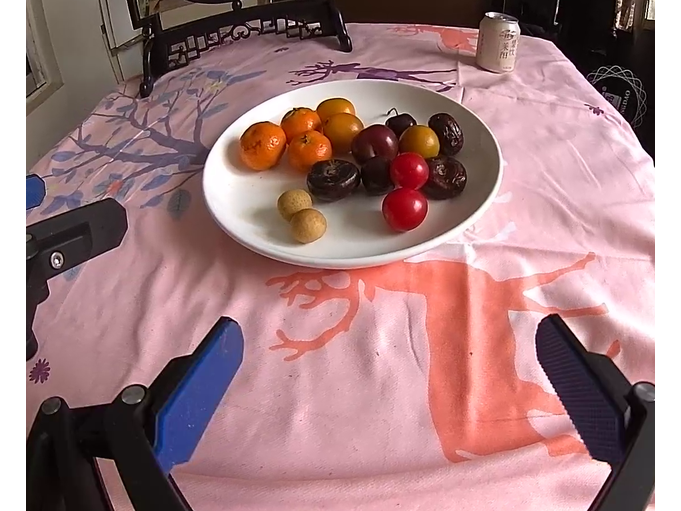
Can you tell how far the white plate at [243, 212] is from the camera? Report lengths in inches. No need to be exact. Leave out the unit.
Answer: 11
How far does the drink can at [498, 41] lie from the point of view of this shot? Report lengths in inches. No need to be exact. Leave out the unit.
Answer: 16
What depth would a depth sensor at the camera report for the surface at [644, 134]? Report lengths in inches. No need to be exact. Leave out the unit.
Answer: 36
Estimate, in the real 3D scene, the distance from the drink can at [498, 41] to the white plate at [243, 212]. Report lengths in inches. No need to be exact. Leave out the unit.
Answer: 17
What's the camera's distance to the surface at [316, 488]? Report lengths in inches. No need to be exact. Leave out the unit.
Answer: 6
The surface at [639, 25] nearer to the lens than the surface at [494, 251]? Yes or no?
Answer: no
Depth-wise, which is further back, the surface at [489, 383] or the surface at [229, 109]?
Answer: surface at [229, 109]
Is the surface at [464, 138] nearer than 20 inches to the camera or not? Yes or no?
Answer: yes
